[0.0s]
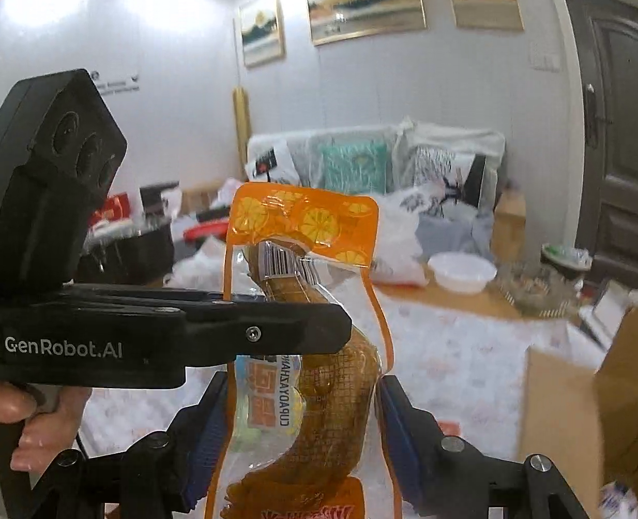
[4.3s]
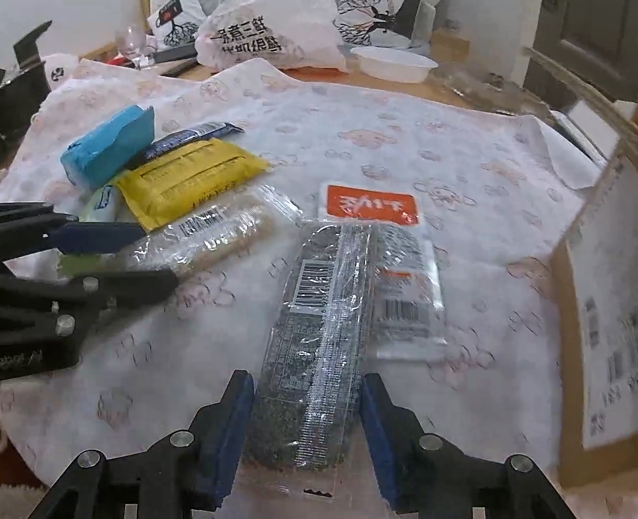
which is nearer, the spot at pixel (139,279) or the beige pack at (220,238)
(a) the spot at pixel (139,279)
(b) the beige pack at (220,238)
(a)
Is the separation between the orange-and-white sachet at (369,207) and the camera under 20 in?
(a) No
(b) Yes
(b)
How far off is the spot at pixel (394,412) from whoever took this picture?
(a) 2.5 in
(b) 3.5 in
(b)
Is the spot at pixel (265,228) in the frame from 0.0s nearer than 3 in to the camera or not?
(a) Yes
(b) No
(b)
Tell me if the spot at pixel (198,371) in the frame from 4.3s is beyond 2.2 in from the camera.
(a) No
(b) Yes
(b)
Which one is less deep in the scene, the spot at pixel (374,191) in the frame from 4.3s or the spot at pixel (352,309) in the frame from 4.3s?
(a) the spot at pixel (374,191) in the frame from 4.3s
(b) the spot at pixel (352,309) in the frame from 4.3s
(b)
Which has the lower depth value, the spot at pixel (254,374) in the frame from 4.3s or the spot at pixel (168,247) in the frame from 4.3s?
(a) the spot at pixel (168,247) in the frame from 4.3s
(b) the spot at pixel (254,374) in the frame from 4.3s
(b)
